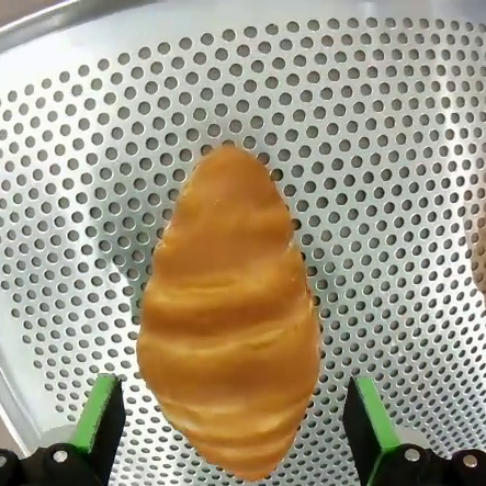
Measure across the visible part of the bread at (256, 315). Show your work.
Real size ≈ 6.2 cm
Endpoints: (142, 301), (318, 323)
Size in pixels = √((318 - 142)² + (323 - 301)²) = 177 px
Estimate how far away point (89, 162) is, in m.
0.14
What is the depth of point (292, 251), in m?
0.13
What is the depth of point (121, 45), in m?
0.13
